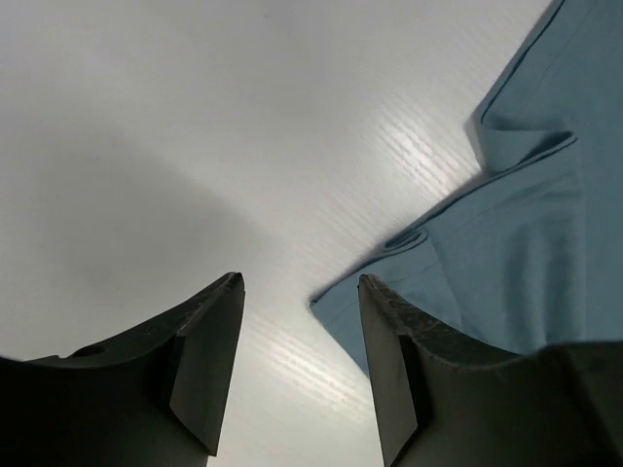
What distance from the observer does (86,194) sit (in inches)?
8.53

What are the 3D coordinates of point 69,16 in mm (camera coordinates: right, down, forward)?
(-127, -116, 196)

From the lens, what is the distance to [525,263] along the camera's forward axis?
0.248m

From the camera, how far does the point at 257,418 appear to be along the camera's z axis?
259 mm

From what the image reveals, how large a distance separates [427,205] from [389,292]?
5.16 inches

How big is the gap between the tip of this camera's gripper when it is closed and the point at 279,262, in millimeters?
88

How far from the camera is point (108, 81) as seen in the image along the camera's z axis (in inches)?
8.05

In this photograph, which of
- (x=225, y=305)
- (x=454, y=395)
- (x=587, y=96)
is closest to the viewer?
(x=454, y=395)

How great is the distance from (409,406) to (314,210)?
0.536 ft

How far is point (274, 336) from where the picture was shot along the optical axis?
0.246m

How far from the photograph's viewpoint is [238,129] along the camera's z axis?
0.216 meters

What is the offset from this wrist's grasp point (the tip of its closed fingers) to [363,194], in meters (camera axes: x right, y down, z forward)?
(0.036, -0.043, 0.081)

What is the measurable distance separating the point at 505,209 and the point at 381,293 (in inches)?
6.34

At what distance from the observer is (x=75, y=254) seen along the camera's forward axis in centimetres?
22.4

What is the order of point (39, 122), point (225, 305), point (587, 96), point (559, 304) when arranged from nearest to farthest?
point (225, 305) → point (39, 122) → point (587, 96) → point (559, 304)

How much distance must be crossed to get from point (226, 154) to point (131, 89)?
6.1cm

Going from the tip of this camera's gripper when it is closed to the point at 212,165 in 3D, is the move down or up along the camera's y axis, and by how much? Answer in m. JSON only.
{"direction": "up", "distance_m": 0.058}

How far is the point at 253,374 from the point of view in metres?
0.251

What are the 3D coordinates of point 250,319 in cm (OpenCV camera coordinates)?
(-4.0, 5.1, 24.2)

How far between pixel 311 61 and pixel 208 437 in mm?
189

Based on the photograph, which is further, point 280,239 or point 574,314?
point 574,314

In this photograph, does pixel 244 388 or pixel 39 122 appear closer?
pixel 39 122

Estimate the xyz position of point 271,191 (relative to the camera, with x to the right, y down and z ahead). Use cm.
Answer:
(-2.5, -2.8, 22.5)

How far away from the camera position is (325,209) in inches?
9.08

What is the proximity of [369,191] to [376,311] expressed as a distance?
12.7 centimetres

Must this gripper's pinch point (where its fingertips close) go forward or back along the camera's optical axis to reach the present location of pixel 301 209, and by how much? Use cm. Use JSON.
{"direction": "forward", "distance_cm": 8.0}

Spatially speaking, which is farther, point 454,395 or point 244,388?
point 244,388
